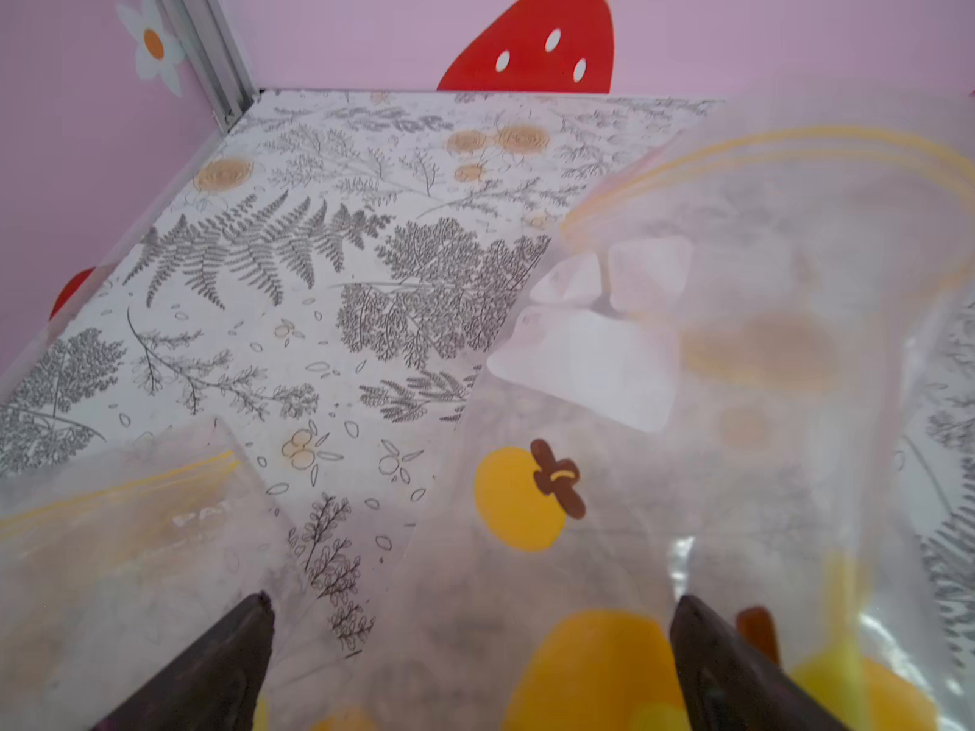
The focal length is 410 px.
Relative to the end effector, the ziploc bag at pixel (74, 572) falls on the left.
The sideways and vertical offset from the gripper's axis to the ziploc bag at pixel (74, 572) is 14.9 centimeters left and 4.0 centimeters down.
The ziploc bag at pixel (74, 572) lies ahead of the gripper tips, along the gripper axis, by 4.3 centimeters.
